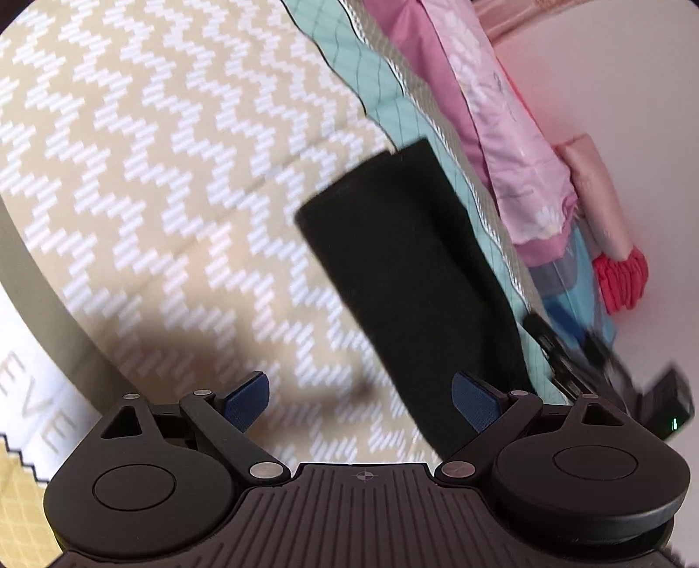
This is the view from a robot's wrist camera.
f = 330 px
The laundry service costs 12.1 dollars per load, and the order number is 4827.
Would you say the spot at (x=240, y=240) sits under 30 cm away from the camera? Write 1 for yes and 0 for no.
Answer: 1
Find the distance between the spot seen at (x=410, y=278) and the camera.
Answer: Approximately 25.4 cm
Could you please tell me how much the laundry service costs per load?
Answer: The laundry service costs 12.1 dollars per load.
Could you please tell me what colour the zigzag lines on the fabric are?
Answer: White
Nearer to camera: the spot seen at (x=502, y=131), or the spot seen at (x=599, y=206)?
Answer: The spot seen at (x=502, y=131)
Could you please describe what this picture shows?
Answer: A dark gripper is positioned over a tan and white patterned fabric with a piece of black cloth lying on it, while pink and other coloured fabrics are gathered along the right side.
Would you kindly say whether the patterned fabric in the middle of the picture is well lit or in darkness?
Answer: It is well lit, and its pattern is easy to see.
